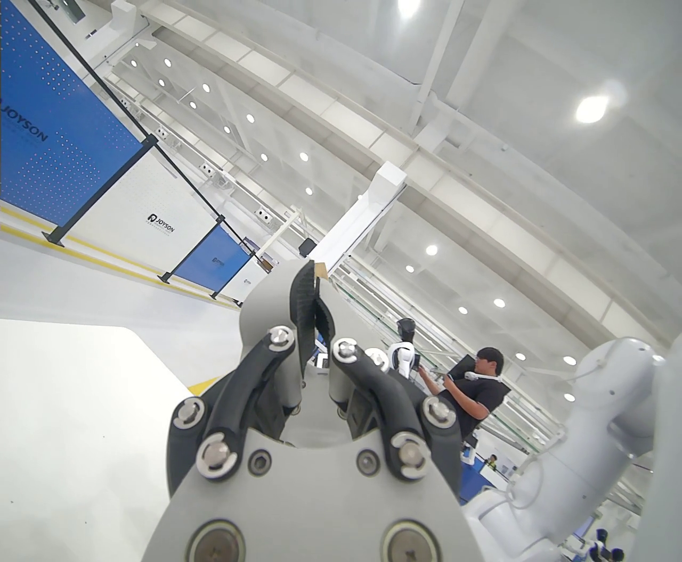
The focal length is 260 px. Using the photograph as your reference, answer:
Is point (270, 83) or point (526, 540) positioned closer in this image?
point (526, 540)

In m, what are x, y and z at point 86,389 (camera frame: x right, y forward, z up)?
(-0.361, 0.365, -0.162)

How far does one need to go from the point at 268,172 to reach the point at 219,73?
2.83 m

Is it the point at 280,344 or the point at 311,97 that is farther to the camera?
the point at 311,97

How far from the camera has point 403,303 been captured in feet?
24.73

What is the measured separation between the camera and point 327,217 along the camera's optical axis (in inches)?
312.05

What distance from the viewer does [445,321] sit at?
739.0 cm

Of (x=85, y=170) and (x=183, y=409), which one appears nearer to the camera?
(x=183, y=409)

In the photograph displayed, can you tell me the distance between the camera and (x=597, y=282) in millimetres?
4893

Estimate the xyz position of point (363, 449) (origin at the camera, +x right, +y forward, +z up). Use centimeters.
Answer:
(1.2, 7.1, -4.8)

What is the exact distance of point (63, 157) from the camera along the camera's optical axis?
1587 mm

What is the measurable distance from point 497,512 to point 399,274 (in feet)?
24.86

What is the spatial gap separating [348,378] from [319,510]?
0.04 m

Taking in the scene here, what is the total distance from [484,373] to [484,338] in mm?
6754

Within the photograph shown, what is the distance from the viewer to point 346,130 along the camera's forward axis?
6.05 meters

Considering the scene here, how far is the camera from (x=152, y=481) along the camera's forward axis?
1.105 ft

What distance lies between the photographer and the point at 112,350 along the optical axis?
480 millimetres

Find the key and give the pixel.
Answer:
[321,269]
